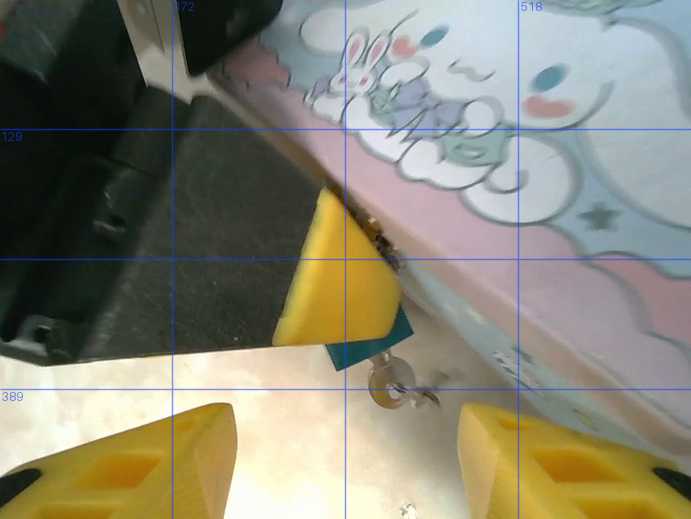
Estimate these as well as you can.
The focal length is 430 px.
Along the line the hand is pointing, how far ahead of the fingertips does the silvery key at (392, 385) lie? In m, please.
0.024 metres
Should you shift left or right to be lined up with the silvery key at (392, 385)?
right
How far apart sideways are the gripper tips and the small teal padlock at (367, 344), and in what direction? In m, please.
right: 0.005 metres
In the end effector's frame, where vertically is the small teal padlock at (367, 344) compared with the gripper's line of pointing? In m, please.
up: 0.005 metres
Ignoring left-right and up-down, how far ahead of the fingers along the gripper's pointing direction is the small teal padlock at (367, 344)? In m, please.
0.023 metres
